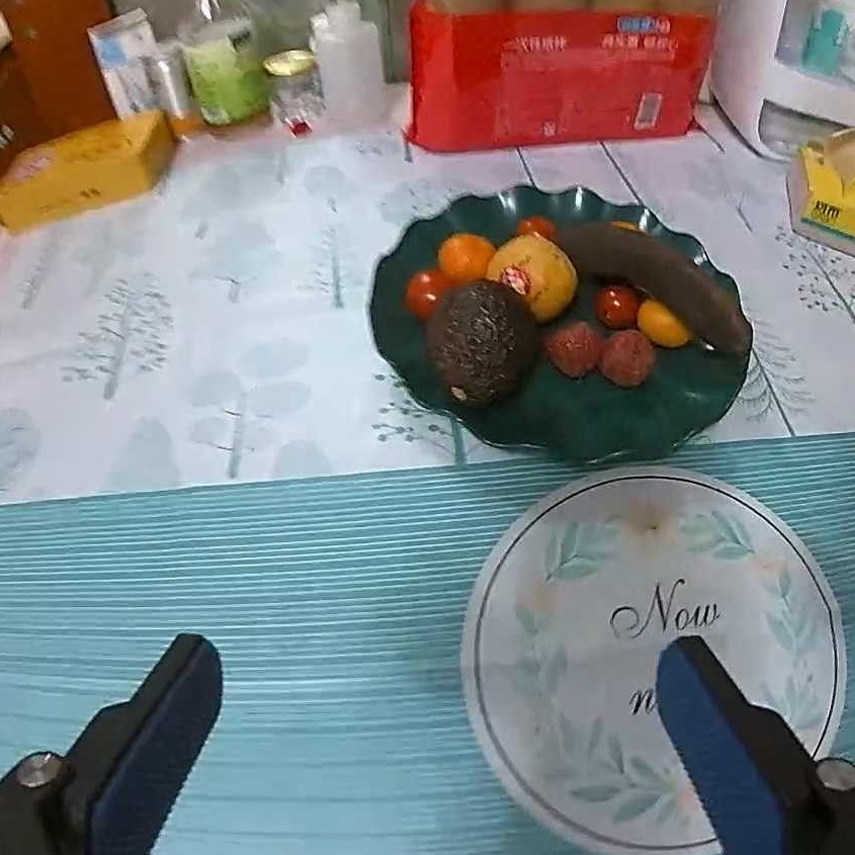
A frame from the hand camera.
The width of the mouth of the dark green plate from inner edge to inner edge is 22 cm.
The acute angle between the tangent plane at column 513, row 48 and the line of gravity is 7°.
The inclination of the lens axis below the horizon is 55°.
